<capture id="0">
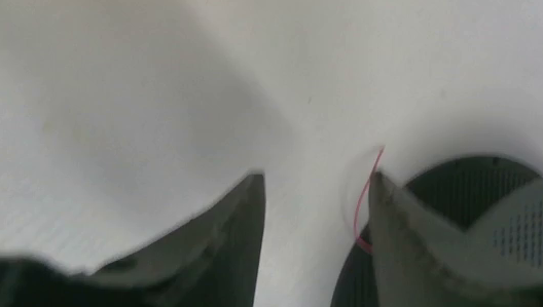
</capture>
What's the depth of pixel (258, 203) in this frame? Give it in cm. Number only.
12.7
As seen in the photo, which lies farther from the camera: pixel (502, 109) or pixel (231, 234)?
pixel (502, 109)
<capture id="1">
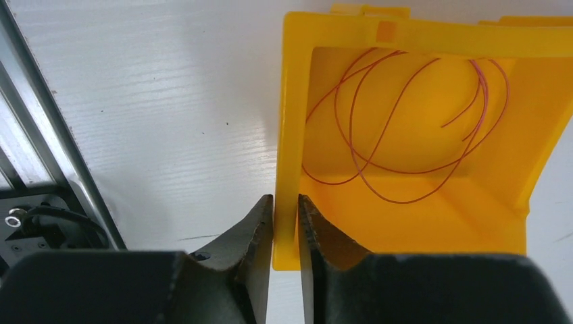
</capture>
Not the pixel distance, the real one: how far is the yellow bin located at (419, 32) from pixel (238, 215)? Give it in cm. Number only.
17.3
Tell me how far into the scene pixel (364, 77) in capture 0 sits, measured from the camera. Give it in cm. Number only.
22.7
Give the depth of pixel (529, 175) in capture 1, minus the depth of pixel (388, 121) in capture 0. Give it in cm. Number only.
-5.5
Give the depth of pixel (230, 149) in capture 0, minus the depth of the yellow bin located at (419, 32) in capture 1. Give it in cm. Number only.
10.2
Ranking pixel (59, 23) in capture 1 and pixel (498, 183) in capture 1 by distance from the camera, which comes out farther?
pixel (498, 183) in capture 1
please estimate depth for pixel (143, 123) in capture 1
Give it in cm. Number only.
19.0
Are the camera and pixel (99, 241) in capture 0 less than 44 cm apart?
yes
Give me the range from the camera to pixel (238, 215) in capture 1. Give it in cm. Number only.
22.8
